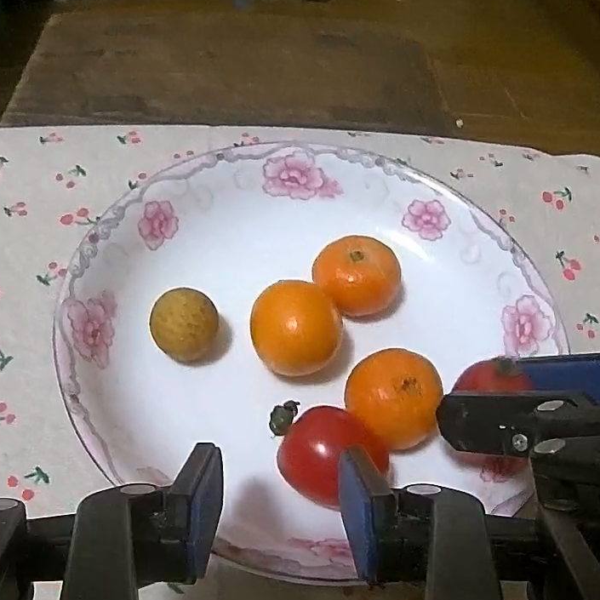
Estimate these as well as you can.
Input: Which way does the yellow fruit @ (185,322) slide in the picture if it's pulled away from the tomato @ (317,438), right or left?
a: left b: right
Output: a
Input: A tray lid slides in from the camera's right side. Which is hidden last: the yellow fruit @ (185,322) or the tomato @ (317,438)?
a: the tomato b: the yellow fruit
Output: b
